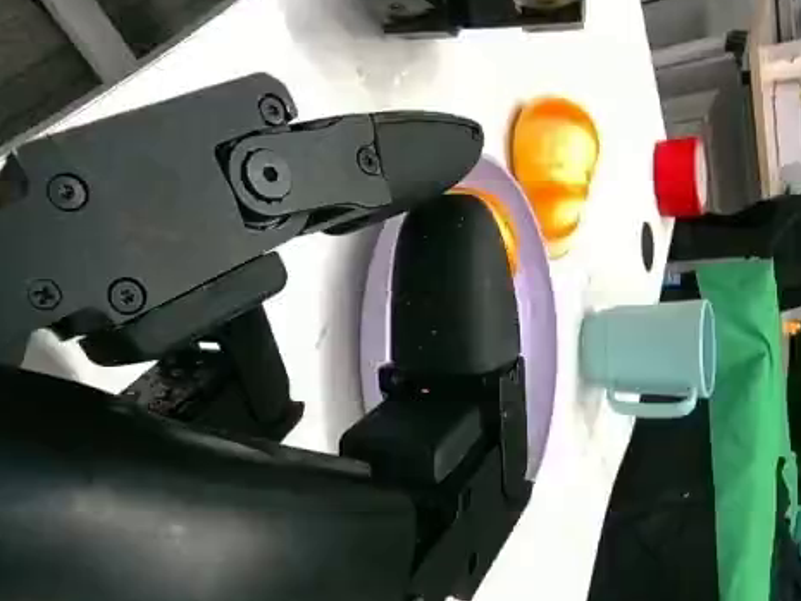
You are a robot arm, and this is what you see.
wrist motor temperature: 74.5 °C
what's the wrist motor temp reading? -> 74.5 °C
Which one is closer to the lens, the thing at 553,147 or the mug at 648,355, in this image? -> the thing at 553,147
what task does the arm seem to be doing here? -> moving orange items to or from a purple dish
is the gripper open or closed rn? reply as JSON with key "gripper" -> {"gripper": "open"}
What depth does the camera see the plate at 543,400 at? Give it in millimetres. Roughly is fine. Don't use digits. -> four hundred seven millimetres
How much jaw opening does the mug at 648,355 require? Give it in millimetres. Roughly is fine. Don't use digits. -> one hundred eleven millimetres
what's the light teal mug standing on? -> the white tabletop
